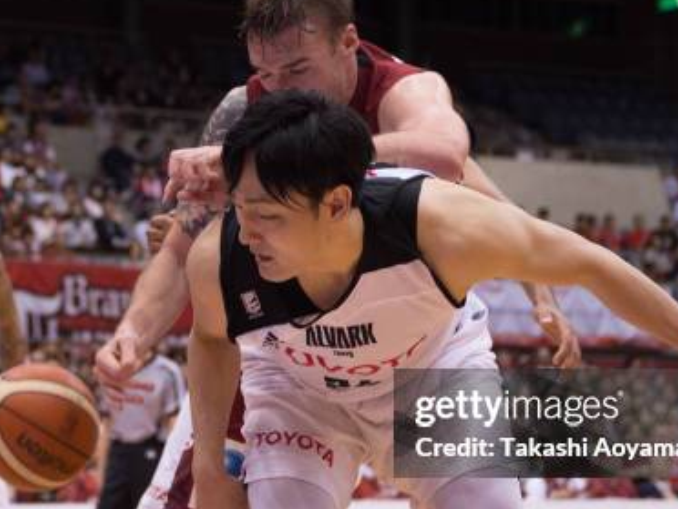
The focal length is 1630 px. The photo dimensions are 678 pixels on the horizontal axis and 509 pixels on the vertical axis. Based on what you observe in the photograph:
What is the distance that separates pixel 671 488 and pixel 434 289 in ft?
39.5

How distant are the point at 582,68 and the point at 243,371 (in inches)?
1189

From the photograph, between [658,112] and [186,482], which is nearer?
[186,482]

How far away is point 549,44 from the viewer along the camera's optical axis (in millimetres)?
33705

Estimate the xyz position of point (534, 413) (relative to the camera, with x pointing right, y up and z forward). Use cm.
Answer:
(54, -44, 453)

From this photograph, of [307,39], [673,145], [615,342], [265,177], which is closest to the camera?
[265,177]

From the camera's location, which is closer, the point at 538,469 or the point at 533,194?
the point at 538,469

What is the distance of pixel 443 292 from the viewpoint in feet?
12.4

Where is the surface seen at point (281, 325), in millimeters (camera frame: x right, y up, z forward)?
(-135, -167, 3834)

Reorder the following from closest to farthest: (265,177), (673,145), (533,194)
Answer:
(265,177) → (533,194) → (673,145)

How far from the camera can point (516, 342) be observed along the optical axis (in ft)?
61.7

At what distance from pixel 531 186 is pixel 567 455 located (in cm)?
2006

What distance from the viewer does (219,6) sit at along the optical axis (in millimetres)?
30450

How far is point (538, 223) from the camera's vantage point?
370cm

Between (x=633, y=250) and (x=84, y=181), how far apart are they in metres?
7.79

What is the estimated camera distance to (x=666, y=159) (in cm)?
2707

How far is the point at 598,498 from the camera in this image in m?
13.8

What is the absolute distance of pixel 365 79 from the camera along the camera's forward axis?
4523mm

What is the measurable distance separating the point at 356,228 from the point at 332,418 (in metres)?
0.60

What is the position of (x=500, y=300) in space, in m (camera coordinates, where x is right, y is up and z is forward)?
(1.85, -0.52, 18.79)

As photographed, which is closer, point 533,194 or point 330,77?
point 330,77

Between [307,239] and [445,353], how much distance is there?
2.27 ft

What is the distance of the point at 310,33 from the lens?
14.0ft
